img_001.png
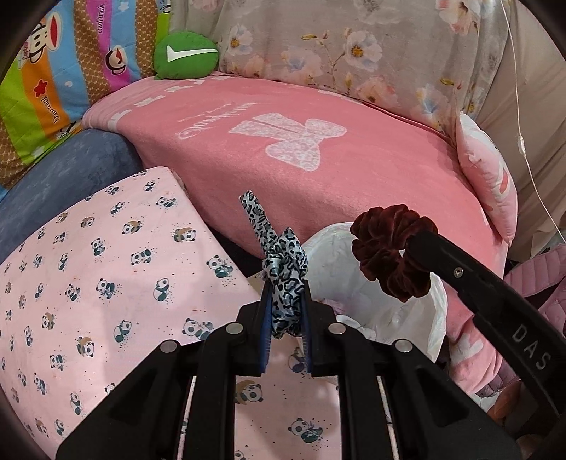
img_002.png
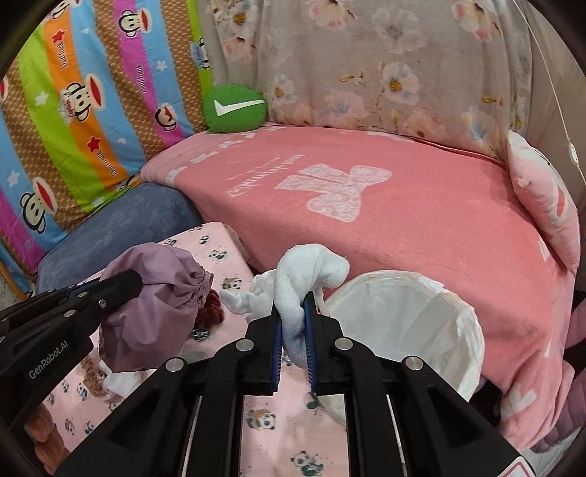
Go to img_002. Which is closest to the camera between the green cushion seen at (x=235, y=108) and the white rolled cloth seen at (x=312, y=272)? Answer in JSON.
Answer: {"estimate": "white rolled cloth"}
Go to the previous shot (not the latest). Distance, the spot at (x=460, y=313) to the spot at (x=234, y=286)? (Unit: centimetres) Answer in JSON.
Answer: {"estimate_cm": 43.3}
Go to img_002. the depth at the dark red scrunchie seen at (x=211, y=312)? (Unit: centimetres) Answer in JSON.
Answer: {"estimate_cm": 29.6}
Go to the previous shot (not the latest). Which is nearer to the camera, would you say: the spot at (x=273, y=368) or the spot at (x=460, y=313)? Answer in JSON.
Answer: {"estimate": "spot at (x=273, y=368)"}
